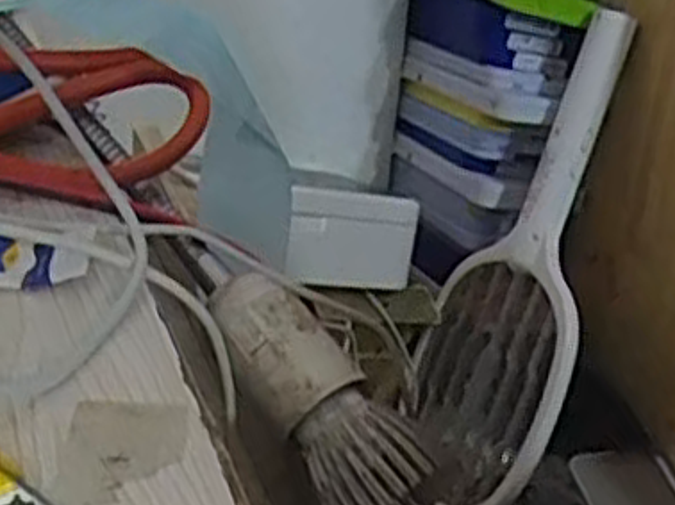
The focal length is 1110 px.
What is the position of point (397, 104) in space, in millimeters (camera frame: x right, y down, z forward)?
(59, -146, 1092)

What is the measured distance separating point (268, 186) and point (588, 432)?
0.601 metres

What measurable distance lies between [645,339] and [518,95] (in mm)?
228

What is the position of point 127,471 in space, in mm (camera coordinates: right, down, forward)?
(-52, 54, 273)

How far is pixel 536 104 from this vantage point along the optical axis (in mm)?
938

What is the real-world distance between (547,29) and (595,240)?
18.3cm

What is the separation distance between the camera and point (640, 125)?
2.944 feet

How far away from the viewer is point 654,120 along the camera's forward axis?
2.910 feet

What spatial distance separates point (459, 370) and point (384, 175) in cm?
24.4

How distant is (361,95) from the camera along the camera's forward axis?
1.061 metres

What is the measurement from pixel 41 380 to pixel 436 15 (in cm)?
77.4

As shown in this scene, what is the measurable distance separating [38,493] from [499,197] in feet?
2.378

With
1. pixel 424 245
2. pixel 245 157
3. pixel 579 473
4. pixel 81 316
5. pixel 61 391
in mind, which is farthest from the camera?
pixel 424 245

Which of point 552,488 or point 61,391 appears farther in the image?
point 552,488

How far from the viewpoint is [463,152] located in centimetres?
97.9

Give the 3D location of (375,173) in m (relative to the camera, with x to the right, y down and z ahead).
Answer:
(0.038, -0.078, 1.103)

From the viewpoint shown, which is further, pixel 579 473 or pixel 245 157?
pixel 579 473

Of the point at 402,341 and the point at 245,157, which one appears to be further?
the point at 402,341

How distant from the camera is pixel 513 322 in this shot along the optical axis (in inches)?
36.11

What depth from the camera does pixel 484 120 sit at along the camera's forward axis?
950 millimetres

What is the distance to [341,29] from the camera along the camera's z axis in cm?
102.3

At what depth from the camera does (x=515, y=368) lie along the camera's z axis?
2.944 feet

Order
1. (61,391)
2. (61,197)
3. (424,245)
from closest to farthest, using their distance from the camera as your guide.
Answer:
1. (61,391)
2. (61,197)
3. (424,245)
